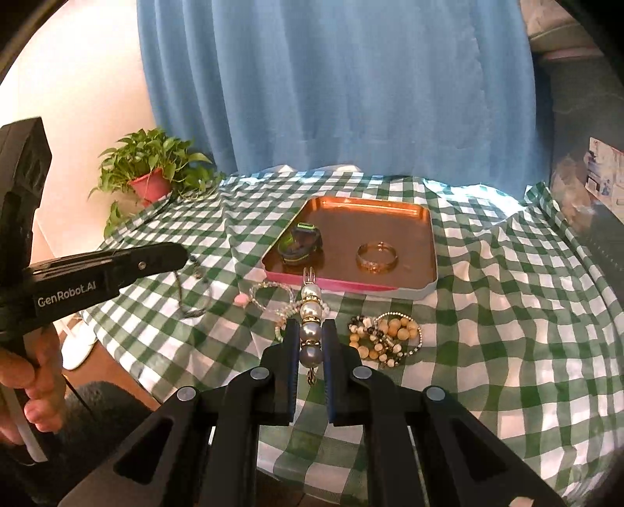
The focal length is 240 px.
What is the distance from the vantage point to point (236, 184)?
71.9 cm

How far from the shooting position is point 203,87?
54.5 centimetres

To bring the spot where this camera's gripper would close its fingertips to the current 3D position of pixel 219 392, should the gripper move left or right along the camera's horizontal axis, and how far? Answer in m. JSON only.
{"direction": "left", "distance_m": 0.033}

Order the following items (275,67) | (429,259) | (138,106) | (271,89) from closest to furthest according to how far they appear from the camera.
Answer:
(429,259)
(275,67)
(271,89)
(138,106)

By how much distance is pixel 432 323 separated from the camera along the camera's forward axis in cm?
24.0

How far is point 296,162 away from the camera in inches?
26.06

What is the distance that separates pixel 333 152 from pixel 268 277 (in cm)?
47.2

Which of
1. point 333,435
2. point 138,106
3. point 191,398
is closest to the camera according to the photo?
point 191,398

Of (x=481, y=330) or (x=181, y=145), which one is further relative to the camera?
(x=181, y=145)

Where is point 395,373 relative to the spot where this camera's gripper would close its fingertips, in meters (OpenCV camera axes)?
(0.080, 0.068, 0.074)

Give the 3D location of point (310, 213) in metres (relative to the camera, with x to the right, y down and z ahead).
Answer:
(-0.001, -0.108, 0.496)

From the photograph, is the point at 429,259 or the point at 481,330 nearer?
the point at 481,330

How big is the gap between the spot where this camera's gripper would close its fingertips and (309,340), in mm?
17

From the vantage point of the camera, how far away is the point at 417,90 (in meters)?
0.384

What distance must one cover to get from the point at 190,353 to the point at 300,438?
0.549 ft

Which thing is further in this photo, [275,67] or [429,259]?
[275,67]

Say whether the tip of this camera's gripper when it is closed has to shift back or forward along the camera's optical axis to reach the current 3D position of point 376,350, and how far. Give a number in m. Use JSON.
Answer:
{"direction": "forward", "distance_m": 0.091}

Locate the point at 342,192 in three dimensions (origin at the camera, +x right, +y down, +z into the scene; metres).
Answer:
(0.073, -0.169, 0.540)

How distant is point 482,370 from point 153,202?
892mm

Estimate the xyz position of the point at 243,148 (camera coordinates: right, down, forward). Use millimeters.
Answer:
(-207, -361, 658)

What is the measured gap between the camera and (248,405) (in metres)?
0.063

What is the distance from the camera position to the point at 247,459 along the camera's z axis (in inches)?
1.72

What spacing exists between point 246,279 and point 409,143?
0.467 metres

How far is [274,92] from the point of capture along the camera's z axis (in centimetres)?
55.3

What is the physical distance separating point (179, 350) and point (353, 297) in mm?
233

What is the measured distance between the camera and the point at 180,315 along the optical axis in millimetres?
305

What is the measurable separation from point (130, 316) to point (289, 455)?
1.103 feet
